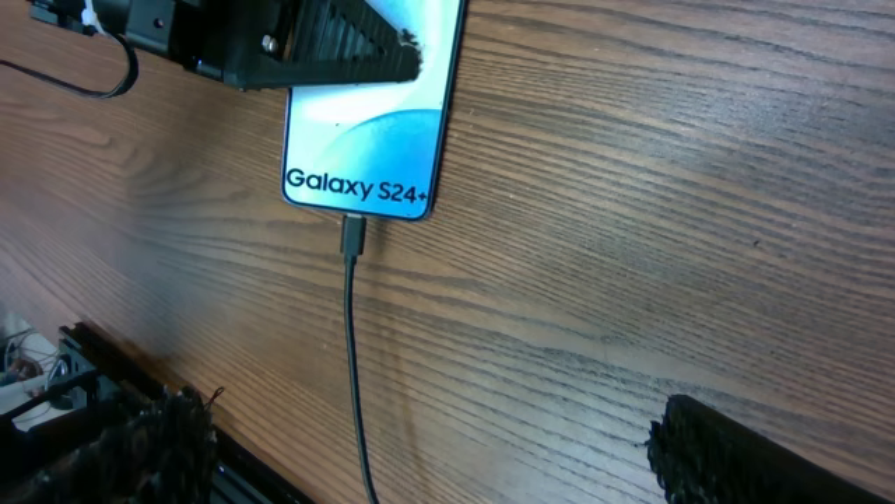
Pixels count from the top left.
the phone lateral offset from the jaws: Left 0.04 m
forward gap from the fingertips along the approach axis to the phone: 0.17 m
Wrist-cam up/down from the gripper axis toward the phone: Up
